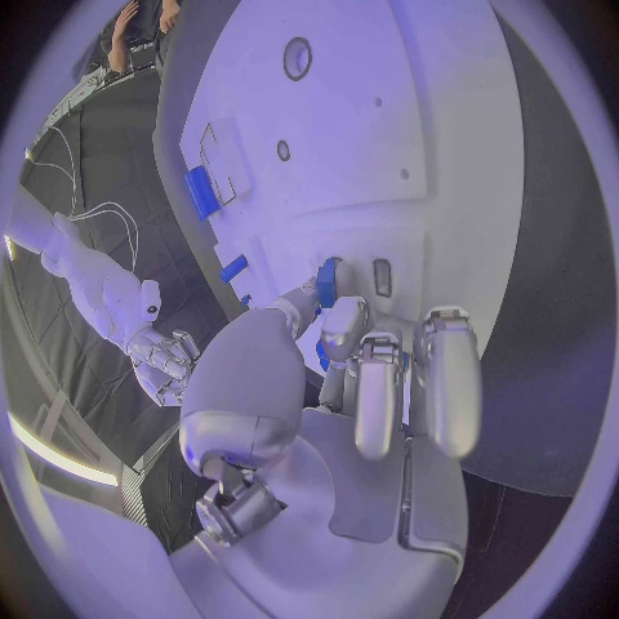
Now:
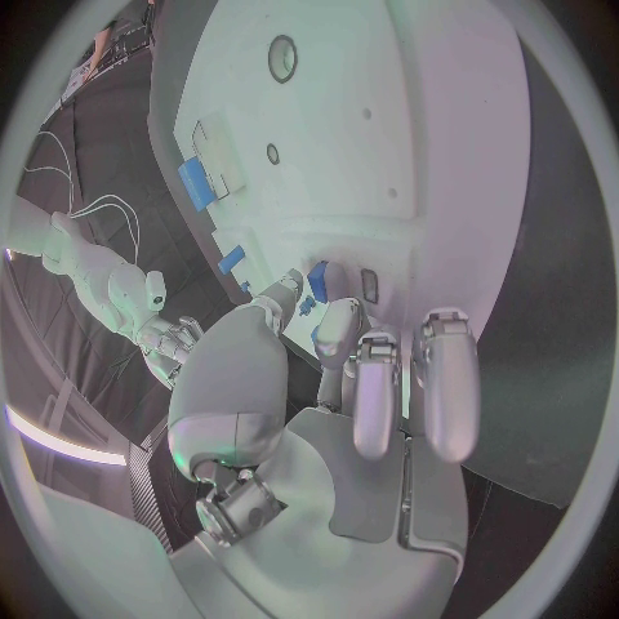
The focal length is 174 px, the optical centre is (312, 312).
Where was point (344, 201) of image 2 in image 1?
[357, 189]
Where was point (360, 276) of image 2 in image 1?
[372, 268]
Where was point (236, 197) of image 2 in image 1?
[241, 204]
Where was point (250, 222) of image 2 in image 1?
[255, 228]
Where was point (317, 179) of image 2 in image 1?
[329, 171]
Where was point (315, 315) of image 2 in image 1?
[320, 322]
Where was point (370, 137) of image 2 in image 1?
[382, 123]
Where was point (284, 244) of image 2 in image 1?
[290, 247]
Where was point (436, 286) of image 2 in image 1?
[450, 270]
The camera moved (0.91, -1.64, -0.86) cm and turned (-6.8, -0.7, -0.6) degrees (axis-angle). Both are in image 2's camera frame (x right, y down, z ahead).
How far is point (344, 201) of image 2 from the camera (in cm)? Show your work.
Same point in image 1: (357, 189)
Lens distortion: too large to triangulate
Depth by eye: about 9.1 cm
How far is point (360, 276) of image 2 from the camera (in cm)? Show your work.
Same point in image 1: (372, 268)
Lens distortion: too large to triangulate
Depth by eye: about 11.7 cm
